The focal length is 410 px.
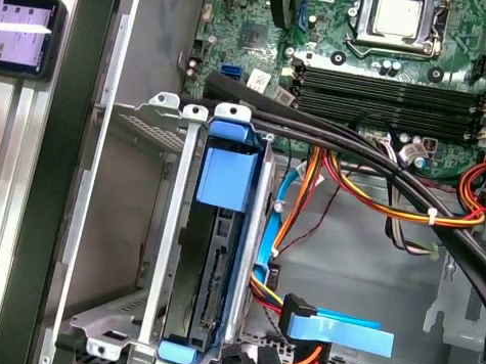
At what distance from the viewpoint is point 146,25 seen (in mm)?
261

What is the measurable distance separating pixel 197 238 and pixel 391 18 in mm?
248

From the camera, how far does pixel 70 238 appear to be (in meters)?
0.182

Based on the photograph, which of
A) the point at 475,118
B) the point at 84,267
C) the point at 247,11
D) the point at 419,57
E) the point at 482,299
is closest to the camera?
the point at 482,299

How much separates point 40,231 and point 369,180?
9.67 inches

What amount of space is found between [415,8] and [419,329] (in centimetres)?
25.0

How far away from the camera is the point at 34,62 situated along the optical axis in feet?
1.218

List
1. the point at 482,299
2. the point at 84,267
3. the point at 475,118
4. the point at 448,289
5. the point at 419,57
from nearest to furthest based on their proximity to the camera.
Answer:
1. the point at 482,299
2. the point at 84,267
3. the point at 448,289
4. the point at 475,118
5. the point at 419,57

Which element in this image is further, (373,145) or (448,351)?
(448,351)

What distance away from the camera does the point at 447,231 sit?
0.754 ft

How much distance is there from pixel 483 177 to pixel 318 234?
0.416 ft

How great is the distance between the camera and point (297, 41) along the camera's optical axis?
337 millimetres

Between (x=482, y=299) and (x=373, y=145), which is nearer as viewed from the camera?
(x=482, y=299)

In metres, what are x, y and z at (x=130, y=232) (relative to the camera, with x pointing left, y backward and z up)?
(0.085, -0.301, -0.038)

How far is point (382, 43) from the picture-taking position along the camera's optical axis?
0.325 metres

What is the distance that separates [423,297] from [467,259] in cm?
11.0

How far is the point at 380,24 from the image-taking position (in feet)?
1.069

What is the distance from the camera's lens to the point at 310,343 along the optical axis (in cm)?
18.1

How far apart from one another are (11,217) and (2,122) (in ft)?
0.308

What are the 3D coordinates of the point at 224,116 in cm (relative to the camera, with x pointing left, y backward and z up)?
(0.9, -19.0, 3.0)

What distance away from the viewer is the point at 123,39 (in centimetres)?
19.0

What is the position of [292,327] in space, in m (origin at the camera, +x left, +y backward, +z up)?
(-0.016, -0.134, -0.049)

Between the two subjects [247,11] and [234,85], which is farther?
[247,11]
